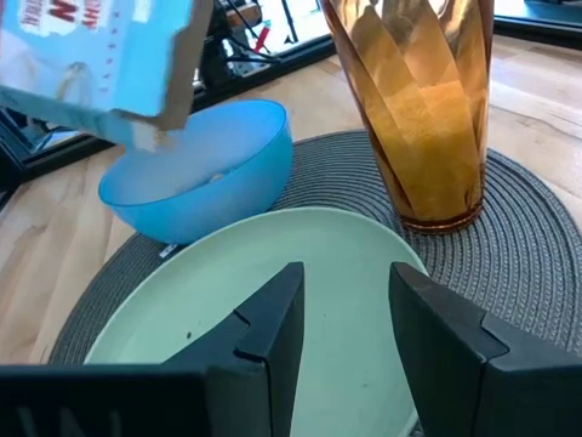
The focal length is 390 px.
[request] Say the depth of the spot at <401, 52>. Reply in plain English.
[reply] Around 7.3 inches.
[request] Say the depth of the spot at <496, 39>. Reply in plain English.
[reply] Around 19.5 inches.
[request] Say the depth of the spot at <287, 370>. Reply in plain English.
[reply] Around 3.1 inches.
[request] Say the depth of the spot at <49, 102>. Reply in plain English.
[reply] Around 12.1 inches.
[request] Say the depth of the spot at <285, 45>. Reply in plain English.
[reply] Around 27.1 inches.
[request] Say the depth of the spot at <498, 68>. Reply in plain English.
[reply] Around 16.9 inches.
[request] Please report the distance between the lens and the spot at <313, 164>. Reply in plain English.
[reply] Around 15.3 inches.
